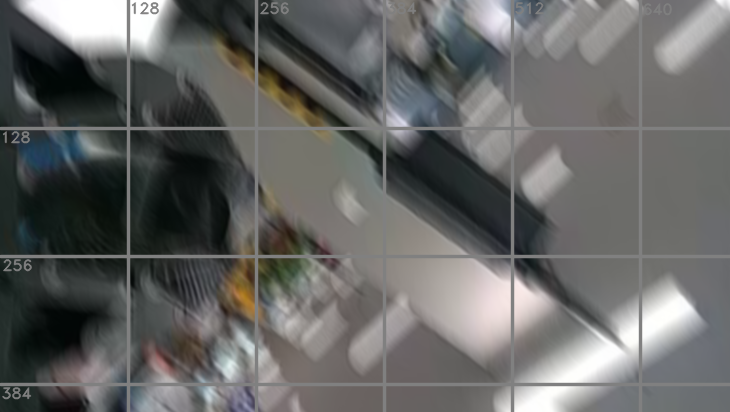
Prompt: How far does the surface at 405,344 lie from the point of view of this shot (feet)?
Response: The surface at 405,344 appears at a camera distance of 13.7 feet.

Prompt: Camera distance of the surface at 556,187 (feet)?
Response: The z-distance from the camera to the surface at 556,187 is 12.1 feet.

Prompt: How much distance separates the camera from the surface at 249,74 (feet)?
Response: The distance between the lens and the surface at 249,74 is 7.3 feet.

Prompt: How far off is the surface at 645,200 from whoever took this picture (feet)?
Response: The camera is separated from the surface at 645,200 by 8.4 feet.

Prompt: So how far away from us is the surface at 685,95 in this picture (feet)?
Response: In this image, the depth of the surface at 685,95 is roughly 9.5 feet.

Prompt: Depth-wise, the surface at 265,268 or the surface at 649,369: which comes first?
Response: Between the surface at 265,268 and the surface at 649,369, the one that comes first in depth is the surface at 649,369.

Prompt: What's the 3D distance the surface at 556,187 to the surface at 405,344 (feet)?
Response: distance from the surface at 556,187 to the surface at 405,344 is roughly 6.9 feet

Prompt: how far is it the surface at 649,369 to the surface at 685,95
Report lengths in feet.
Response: As the crow flies, the surface at 649,369 to the surface at 685,95 is 7.0 feet.

